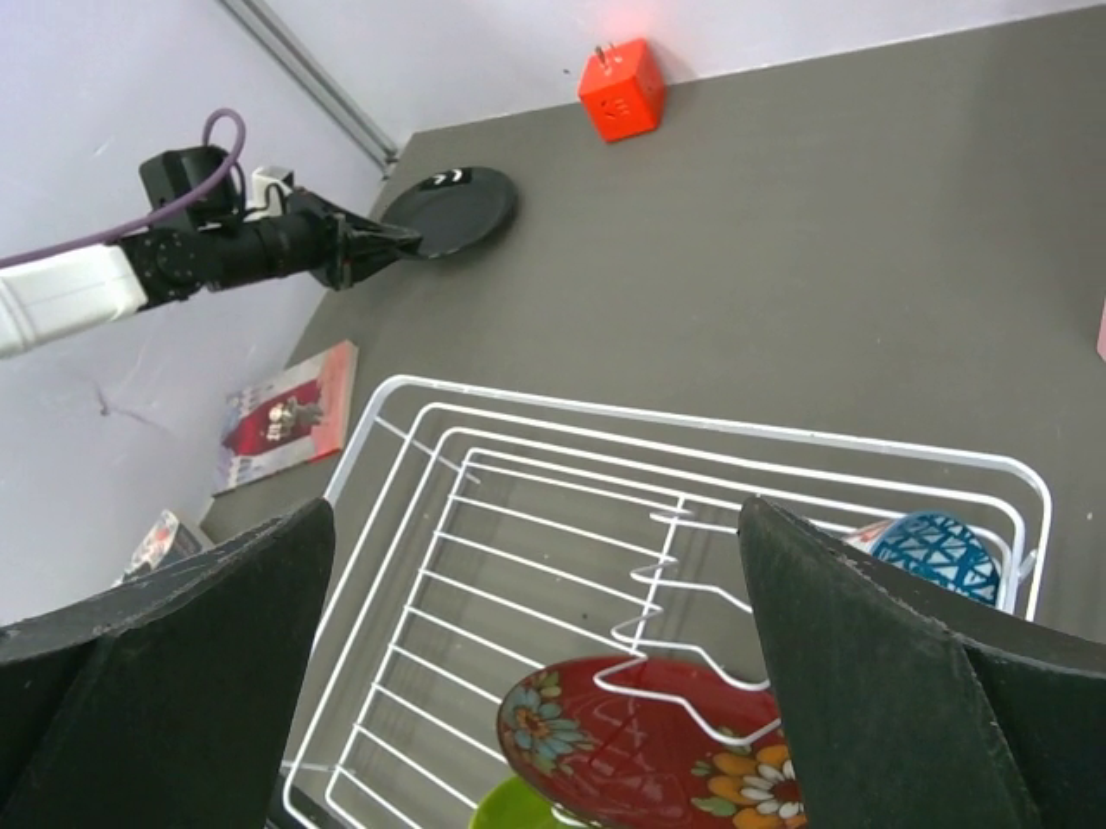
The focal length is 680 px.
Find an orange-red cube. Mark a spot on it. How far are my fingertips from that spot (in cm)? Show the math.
Where the fingertips would meet: at (535, 512), depth ≈ 14.9 cm
Orange-red cube: at (619, 85), depth ≈ 61.1 cm
Forward = object depth - fingertip depth = 61.1 - 14.9 = 46.2 cm
Right of the fingertips ≈ 6.4 cm
Down from the fingertips ≈ -32.4 cm
Straight-line distance = √(forward² + right² + down²) = √(46.2² + 6.4² + (-32.4)²) = 56.8 cm
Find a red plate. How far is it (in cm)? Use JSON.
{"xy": [628, 760], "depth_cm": 31.1}
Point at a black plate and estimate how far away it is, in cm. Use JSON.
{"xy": [458, 206], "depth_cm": 73.9}
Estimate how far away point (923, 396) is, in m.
0.41
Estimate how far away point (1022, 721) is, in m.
0.06
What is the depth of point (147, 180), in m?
0.57
